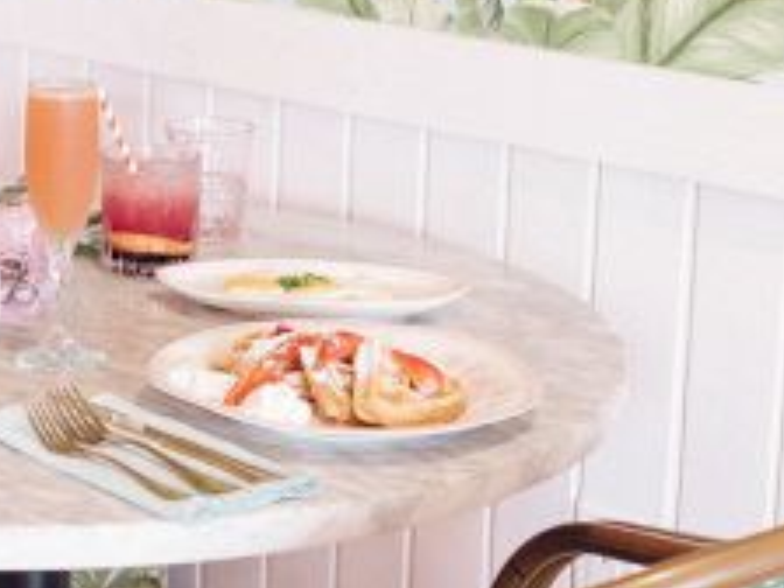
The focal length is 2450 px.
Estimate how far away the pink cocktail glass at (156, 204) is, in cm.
237.7
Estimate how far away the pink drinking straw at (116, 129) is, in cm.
238.5
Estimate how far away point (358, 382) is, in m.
1.955
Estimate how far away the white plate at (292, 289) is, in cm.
228.3
